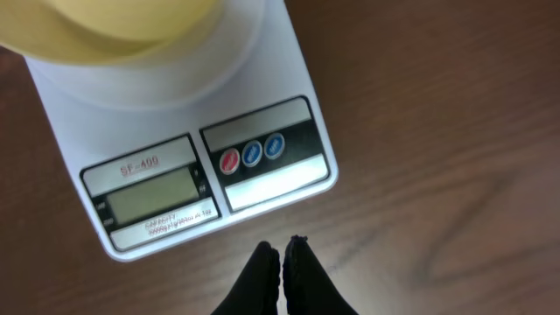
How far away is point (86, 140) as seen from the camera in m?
0.159

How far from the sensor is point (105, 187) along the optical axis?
163 millimetres

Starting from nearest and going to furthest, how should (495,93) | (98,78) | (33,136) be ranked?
1. (98,78)
2. (33,136)
3. (495,93)

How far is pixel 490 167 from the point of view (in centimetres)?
20.5

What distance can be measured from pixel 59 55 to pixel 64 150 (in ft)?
0.253

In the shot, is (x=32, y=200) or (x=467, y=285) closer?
(x=32, y=200)

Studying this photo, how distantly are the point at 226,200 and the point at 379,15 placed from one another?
0.531 feet

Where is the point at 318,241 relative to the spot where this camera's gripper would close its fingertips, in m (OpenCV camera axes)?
(0.025, 0.024, 0.100)

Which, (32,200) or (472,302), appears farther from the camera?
(472,302)

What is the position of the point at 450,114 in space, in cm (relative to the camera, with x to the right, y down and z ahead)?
(11.9, -3.1, 20.1)

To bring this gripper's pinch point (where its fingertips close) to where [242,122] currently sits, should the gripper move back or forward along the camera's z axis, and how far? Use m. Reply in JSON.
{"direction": "forward", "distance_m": 0.073}

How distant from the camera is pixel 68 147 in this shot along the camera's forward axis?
159 millimetres

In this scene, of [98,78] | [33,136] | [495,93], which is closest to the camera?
[98,78]

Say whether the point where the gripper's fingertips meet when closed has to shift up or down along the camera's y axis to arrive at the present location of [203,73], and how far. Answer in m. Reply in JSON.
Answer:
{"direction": "up", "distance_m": 0.080}

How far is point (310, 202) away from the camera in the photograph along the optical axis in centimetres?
19.4

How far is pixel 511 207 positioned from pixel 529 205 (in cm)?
1.5

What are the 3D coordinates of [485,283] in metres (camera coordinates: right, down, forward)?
(0.149, 0.093, 0.207)

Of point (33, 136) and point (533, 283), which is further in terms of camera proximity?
point (533, 283)

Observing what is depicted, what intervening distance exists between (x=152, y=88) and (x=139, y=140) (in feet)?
0.105

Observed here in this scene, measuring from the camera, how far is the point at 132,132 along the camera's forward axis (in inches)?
6.36

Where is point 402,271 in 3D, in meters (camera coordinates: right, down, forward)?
(0.085, 0.081, 0.201)

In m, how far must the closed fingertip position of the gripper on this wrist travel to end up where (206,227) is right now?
0.091

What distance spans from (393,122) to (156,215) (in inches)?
6.55

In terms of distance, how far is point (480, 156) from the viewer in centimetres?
20.4

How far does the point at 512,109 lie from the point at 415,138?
78 mm

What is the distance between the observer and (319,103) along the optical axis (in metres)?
0.193

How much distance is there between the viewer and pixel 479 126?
0.667 ft
